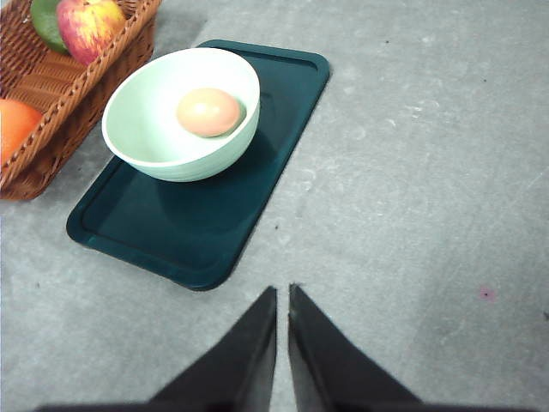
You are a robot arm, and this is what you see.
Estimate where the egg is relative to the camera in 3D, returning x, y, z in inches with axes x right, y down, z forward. -2.5, -3.2, 13.2
